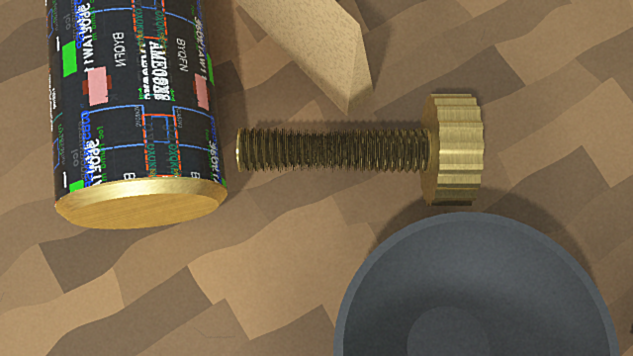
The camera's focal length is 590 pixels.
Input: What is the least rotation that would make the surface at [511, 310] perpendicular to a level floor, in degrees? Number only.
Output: 40
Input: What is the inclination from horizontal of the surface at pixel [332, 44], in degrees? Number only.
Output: 90
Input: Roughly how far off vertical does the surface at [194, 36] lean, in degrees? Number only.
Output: 26
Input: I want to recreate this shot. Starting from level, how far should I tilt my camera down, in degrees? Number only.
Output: 75
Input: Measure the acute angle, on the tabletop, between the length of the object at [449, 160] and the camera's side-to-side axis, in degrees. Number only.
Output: 0
